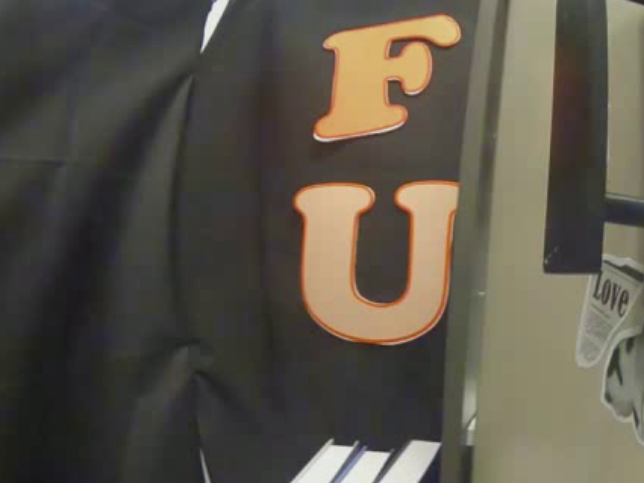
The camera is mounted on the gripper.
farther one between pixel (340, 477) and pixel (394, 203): pixel (394, 203)
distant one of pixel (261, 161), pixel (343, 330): pixel (261, 161)
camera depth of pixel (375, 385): 0.81 m
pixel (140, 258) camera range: 0.87 m
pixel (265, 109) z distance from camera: 0.99 m
